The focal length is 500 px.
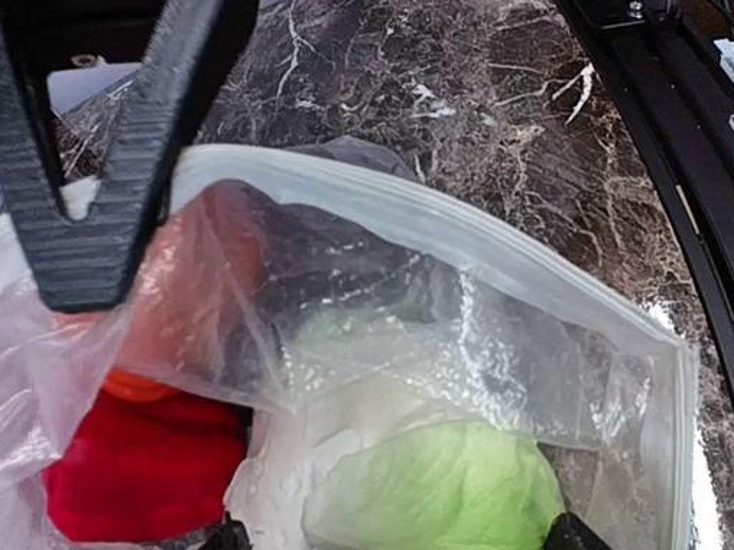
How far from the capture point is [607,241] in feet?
0.67

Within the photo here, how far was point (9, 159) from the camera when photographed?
6.7 cm

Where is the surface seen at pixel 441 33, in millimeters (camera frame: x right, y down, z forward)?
(54, -179, 335)

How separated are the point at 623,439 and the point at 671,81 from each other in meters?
0.22

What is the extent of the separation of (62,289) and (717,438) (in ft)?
0.66

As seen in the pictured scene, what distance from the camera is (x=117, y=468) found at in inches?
5.96

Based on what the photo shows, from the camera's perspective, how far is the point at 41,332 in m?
0.08

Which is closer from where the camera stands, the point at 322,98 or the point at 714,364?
the point at 714,364

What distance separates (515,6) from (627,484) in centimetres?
32.9

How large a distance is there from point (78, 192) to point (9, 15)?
38 millimetres

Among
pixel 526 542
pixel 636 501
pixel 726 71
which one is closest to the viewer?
pixel 526 542

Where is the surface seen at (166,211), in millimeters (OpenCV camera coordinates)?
(-35, -11, 82)

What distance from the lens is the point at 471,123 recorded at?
0.27 m

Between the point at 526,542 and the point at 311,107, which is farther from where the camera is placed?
the point at 311,107

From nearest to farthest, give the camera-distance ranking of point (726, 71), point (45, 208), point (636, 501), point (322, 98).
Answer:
point (45, 208) → point (636, 501) → point (726, 71) → point (322, 98)

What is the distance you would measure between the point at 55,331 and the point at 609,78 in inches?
11.61

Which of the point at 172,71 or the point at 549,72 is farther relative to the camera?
the point at 549,72

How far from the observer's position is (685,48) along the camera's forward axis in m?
0.24

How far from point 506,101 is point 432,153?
57mm

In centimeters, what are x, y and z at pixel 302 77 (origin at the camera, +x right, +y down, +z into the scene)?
(-5.2, -15.6, 36.8)

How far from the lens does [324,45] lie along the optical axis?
38.6cm

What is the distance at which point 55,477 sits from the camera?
14.3cm

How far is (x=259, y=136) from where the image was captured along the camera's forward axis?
0.34 metres
